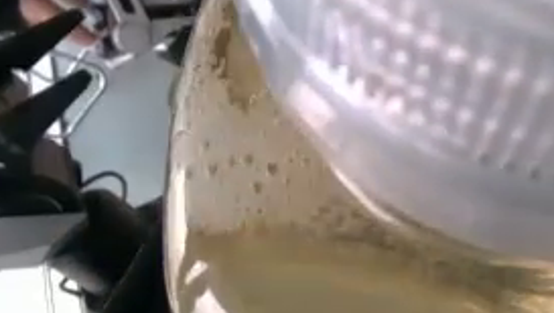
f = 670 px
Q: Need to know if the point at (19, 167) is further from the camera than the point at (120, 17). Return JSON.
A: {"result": false}
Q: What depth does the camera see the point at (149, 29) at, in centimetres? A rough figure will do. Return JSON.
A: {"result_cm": 227}
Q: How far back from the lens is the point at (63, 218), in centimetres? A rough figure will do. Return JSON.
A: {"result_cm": 57}
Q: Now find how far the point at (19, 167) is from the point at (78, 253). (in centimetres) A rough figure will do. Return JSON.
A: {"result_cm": 9}
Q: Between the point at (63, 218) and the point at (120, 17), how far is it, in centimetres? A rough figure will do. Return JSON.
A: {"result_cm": 172}
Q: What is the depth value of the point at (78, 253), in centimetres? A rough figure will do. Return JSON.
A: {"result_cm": 59}
